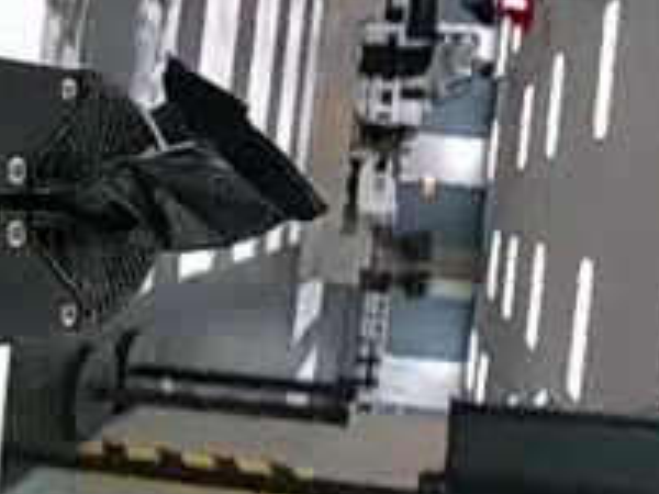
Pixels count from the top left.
[request] Does the camera see pixel 90,446 from a shorter distance than pixel 654,143? Write 1 for yes and 0 for no.
[reply] 1
[request] How far is pixel 304,268 from me, looking through this camera, in cm?
[reply] 678
[request] If I'm looking through this camera, how far away is pixel 482,268, in cm?
[reply] 1220
[request] What depth would a depth sensor at the camera report for pixel 462,274, in cm?
[reply] 1225
[request] Determine whether pixel 341,83 or pixel 222,80 is closer to the camera.
[reply] pixel 222,80
[request] What's the straight distance from pixel 304,268 over to pixel 462,274, in cm?
[reply] 604
